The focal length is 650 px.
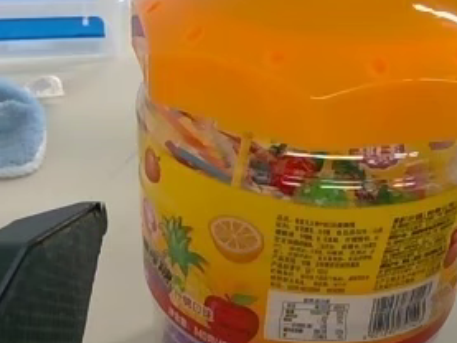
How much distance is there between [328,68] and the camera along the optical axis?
0.170 meters

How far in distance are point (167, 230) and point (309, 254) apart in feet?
0.160

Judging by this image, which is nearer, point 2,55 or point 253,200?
point 253,200

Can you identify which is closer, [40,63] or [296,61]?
[296,61]

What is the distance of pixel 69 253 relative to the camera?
0.087 m

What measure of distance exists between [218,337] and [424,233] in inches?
2.91

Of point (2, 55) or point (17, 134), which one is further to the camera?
point (2, 55)

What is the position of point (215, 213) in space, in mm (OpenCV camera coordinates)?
(-4, 12, 189)

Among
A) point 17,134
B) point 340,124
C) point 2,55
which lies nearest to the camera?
point 340,124

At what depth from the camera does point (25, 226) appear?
3.35 inches

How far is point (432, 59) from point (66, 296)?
4.87 inches

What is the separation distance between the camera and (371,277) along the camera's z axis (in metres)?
0.188

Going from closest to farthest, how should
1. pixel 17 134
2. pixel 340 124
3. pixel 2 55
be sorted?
pixel 340 124 → pixel 17 134 → pixel 2 55

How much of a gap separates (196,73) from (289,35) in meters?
0.028

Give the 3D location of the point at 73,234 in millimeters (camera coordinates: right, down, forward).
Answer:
(-21, 9, 89)

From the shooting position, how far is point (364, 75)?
0.169 m

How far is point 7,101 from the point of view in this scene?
509 mm

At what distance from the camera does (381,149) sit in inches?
6.88

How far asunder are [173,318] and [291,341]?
4.4 cm

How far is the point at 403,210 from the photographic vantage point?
0.179 metres

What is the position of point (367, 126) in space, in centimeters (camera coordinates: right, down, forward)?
(3.7, -1.2, 17.1)

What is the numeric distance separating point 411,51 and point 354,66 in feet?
0.055

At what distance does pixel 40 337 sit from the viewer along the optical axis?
0.075 meters
